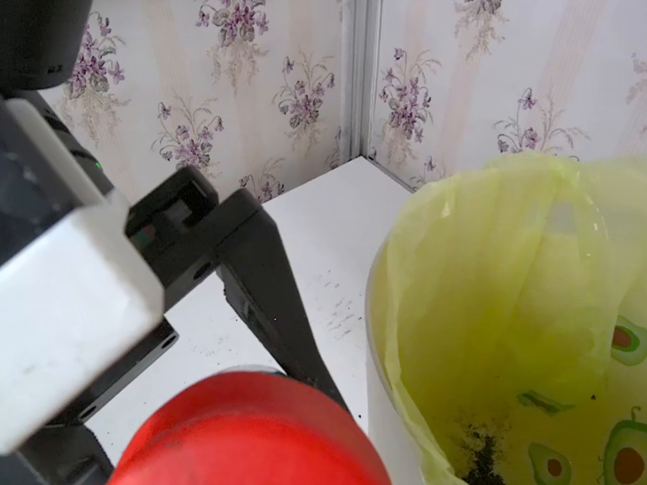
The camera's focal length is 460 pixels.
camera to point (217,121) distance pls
75 cm
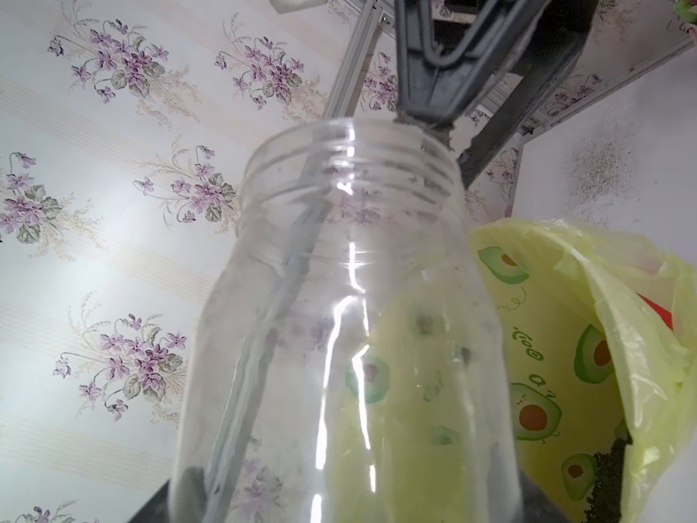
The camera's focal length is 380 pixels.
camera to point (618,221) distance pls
53 cm
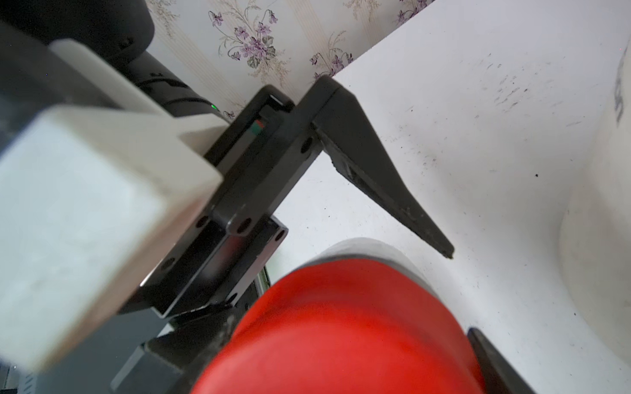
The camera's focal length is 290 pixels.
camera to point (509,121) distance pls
38 cm
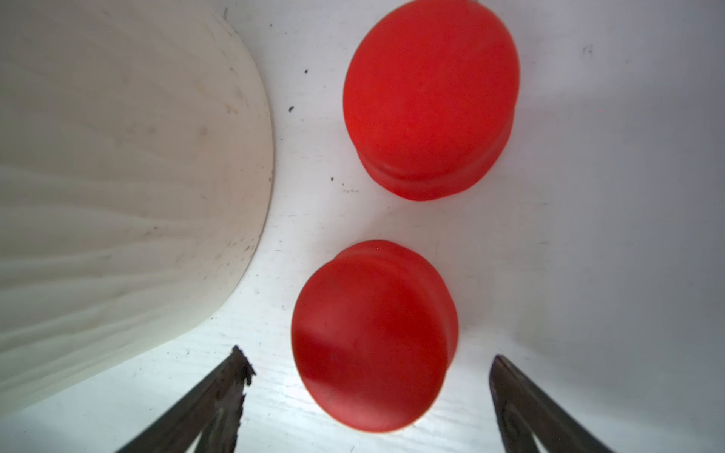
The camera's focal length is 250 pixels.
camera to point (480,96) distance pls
9 cm
